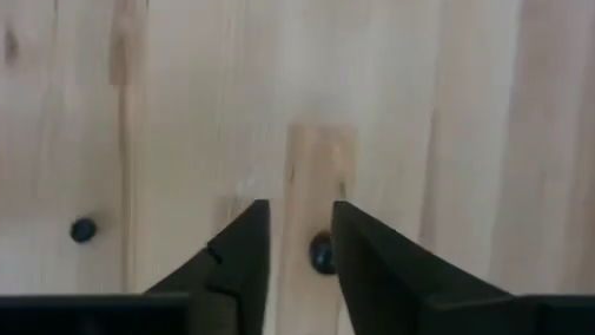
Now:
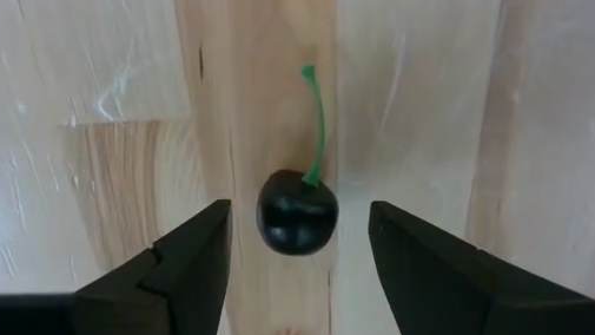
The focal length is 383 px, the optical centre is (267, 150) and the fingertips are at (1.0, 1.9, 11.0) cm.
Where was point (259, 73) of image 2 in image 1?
[318, 184]
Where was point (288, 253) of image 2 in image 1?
[323, 272]
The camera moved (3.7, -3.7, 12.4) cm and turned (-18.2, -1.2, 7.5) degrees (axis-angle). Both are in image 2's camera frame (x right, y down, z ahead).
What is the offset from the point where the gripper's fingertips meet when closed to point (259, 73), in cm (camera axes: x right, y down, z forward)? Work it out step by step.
Same point in image 1: (318, 184)
Lens distortion: small
Corrected for the turn = (318, 184) rotated by (18.2, 1.2, -7.5) degrees = (324, 53)
Disparity in x = 324 − 259 = 65 px
Pixels from centre = 324 − 267 = 57 px
Depth = (focal length × move right − pixels from centre × move ahead) / disparity = (383 × 3.7 − 57 × 12.4) / 65 = (1417.1 − 706.8) / 65 = 710.3 / 65 = 10.9 cm
Right of the camera = (x − centre x) × depth / focal length = (259 − 267) × 10.9 / 383 = -0.2 cm
Down from the camera = (y − centre y) × depth / focal length = (73 − 150) × 10.9 / 383 = -2.2 cm
From the fingertips = (right, down, depth) − fingertips = (-0.2, -2.2, 10.9) − (1.0, 1.9, 11.0) = (-1.2, -4.1, -0.1) cm
Between the fingers? no
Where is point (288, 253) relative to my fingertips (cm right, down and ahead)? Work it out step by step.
Same point in image 1: (323, 272)
Lens distortion: small
Corrected for the turn = (323, 272) rotated by (18.2, 1.2, -7.5) degrees = (336, 139)
Disparity in y = 139 − 253 = -114 px
Pixels from centre = 139 − 150 = -11 px
Depth = (focal length × move down − pixels from centre × move ahead) / disparity = (383 × (-3.7) − (-11) × 12.4) / (-114) = (-1417.1 − (-136.4)) / (-114) = -1280.7 / (-114) = 11.2 cm
Right of the camera = (x − centre x) × depth / focal length = (288 − 267) × 11.2 / 383 = 0.6 cm
Down from the camera = (y − centre y) × depth / focal length = (253 − 150) × 11.2 / 383 = 3.0 cm
From the fingertips = (right, down, depth) − fingertips = (0.6, 3.0, 11.2) − (1.0, 1.9, 11.0) = (-0.4, 1.1, 0.2) cm
Between the fingers? maybe
